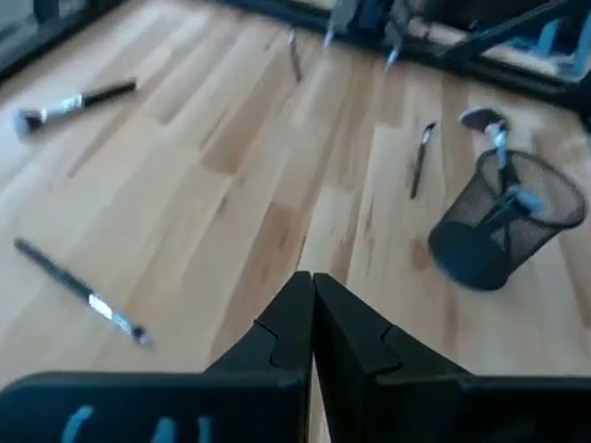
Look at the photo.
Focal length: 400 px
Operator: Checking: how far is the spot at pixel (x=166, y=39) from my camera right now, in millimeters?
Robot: about 553 millimeters
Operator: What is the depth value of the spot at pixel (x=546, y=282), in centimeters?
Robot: about 39.5 centimeters
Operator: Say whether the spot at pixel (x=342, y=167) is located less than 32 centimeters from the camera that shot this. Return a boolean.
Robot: false
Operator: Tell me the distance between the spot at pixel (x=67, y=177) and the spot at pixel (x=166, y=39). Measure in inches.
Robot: about 11.5 inches
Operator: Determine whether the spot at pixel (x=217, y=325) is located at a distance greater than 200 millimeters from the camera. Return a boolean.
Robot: true
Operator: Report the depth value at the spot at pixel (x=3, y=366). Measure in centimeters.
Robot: about 24.5 centimeters
